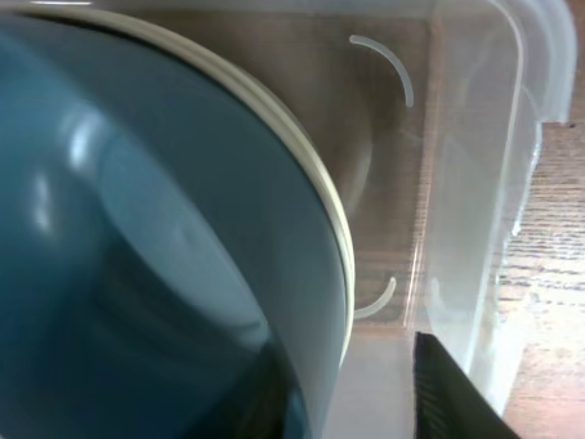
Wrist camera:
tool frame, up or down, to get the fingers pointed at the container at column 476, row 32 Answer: up
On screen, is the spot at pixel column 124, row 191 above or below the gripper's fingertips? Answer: above
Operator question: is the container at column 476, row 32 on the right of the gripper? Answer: yep
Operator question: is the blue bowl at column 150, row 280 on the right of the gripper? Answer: nope
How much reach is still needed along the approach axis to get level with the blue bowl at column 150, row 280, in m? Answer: 0.098 metres
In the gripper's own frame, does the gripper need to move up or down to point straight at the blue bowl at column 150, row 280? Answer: down
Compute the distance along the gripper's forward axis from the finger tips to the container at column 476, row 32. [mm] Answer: 114 millimetres
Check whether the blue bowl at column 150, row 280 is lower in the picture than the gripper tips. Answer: nope
